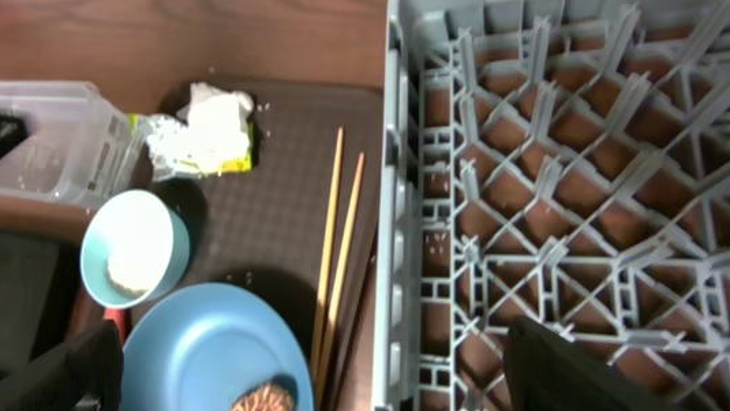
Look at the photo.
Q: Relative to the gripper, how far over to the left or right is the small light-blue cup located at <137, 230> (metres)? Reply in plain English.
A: The sideways correction needed to align the end effector with the small light-blue cup located at <137, 230> is 0.199m to the left.
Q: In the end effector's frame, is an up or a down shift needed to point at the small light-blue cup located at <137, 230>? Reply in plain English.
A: For pointing at the small light-blue cup located at <137, 230>, the required vertical shift in the gripper's frame is down.
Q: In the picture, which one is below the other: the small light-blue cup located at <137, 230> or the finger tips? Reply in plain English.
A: The finger tips appear below the small light-blue cup located at <137, 230> in the picture.
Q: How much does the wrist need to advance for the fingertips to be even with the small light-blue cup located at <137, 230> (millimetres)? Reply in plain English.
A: Along the gripper's pointing direction, the small light-blue cup located at <137, 230> lies ahead of the fingertips by 351mm.
